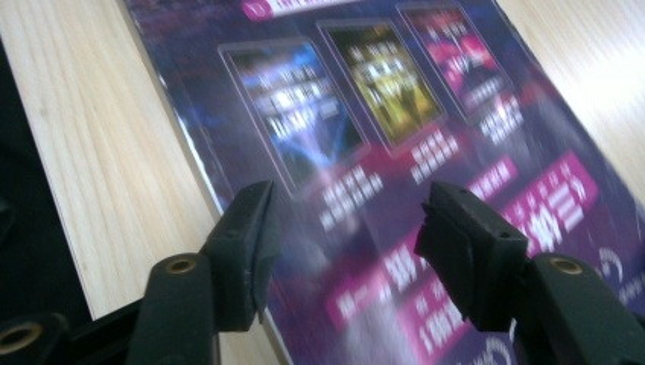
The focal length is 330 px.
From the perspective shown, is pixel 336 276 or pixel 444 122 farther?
pixel 444 122

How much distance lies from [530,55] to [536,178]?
76mm

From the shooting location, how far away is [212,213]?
0.12m

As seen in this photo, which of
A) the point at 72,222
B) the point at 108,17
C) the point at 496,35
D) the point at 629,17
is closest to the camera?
the point at 72,222

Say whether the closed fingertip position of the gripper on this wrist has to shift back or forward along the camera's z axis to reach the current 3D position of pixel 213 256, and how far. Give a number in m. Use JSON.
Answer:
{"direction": "back", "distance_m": 0.045}

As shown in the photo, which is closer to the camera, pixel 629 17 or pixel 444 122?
pixel 444 122

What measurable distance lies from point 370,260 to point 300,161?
0.05 meters

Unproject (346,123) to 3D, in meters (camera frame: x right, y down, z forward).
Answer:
(0.010, -0.025, 0.142)

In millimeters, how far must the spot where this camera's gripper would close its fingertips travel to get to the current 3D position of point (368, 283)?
35

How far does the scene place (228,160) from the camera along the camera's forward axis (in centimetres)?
12.6

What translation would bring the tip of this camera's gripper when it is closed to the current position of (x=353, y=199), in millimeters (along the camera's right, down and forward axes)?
(4, 0, 20)

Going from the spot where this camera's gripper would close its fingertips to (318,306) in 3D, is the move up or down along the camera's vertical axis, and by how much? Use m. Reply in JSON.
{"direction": "down", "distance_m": 0.038}

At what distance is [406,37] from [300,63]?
0.196 ft

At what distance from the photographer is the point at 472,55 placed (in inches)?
6.87

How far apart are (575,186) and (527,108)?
0.153 feet

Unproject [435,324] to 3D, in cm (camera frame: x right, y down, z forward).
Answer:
(4.4, 5.5, 12.8)

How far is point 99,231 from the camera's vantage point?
0.371 ft

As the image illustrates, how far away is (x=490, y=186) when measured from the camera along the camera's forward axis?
0.500 feet

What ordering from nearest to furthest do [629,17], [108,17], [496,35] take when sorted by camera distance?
1. [108,17]
2. [496,35]
3. [629,17]

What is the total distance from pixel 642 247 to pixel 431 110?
0.14 meters

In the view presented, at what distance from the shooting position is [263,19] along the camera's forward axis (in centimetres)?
14.8

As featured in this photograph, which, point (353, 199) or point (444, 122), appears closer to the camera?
point (353, 199)

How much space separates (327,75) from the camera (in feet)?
0.48

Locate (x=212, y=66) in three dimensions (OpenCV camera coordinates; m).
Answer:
(-0.045, -0.048, 0.135)

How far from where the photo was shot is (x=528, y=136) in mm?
168

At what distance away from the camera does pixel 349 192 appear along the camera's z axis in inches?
5.24

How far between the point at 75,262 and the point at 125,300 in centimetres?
2.1
